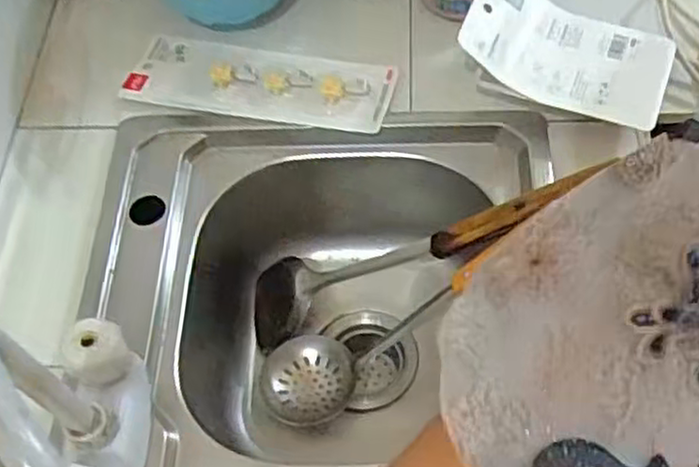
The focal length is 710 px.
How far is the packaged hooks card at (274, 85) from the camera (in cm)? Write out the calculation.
Endpoints: (134, 68), (391, 104)
Real size ≈ 24.8 cm
Apparent size = √((391 − 134)² + (104 − 68)²) = 260 px
Distance from the camera = focal length × real size / apparent size = 710 × 24.8 / 260 = 67.7 cm
